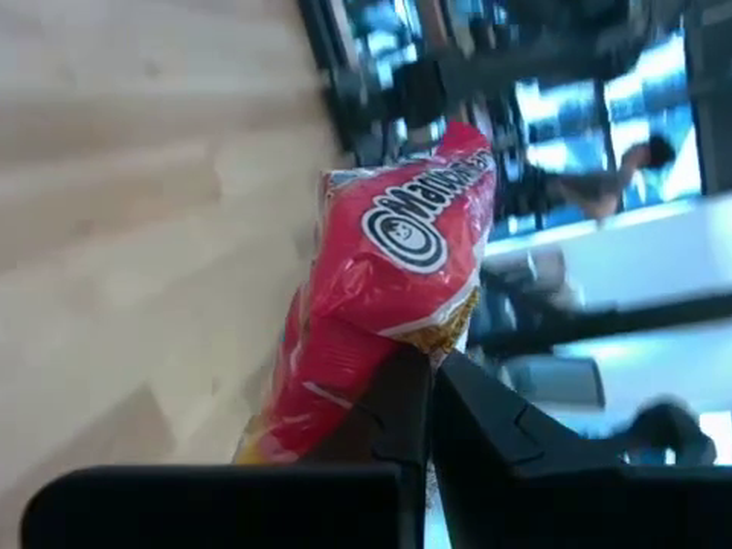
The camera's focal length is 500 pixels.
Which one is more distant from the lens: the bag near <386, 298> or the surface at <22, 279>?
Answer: the surface at <22, 279>
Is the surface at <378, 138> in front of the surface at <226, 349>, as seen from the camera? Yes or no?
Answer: no
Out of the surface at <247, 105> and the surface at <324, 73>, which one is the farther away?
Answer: the surface at <324, 73>
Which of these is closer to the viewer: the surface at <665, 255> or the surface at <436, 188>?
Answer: the surface at <436, 188>
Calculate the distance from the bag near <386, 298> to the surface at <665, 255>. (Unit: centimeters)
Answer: 415.6 cm
